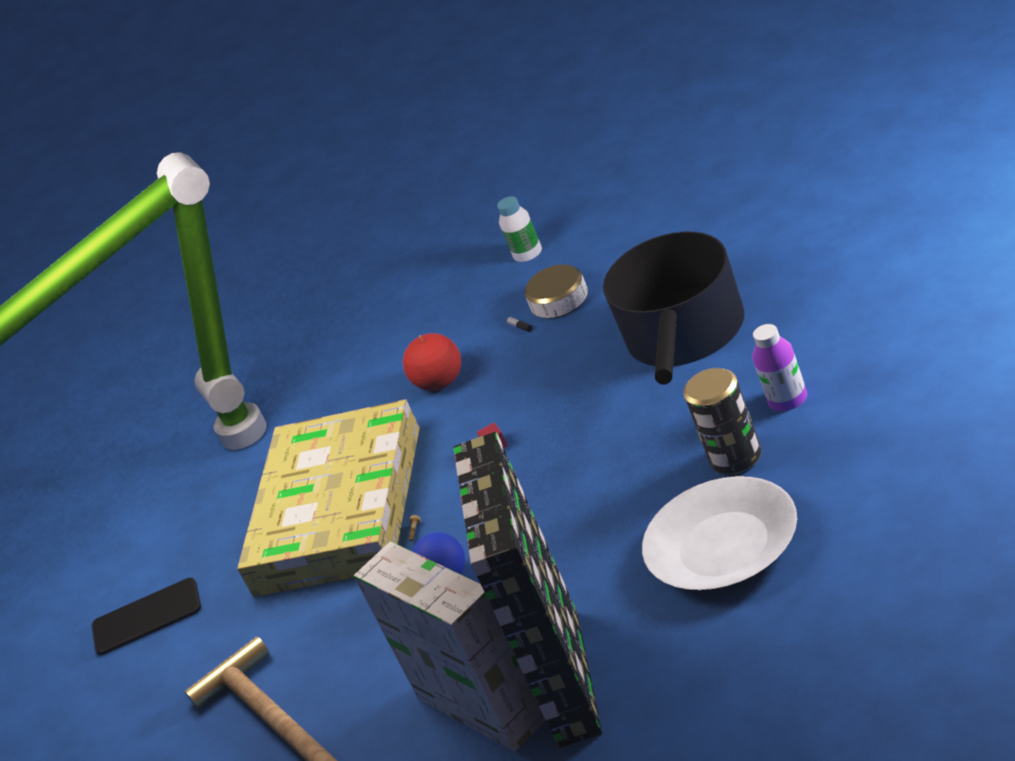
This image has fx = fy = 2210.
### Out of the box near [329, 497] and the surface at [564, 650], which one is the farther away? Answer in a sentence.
It would be the box near [329, 497].

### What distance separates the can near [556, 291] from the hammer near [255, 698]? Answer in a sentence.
My estimate is 0.8 m.

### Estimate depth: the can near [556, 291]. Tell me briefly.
3.1 m or so.

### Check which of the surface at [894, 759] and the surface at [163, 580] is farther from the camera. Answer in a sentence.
The surface at [163, 580] is deeper.

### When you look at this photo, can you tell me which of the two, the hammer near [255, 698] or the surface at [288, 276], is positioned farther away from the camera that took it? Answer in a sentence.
The more distant is the surface at [288, 276].

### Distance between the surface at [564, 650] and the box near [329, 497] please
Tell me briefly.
0.6 m

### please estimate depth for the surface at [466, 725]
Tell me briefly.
About 2.5 m from the camera.

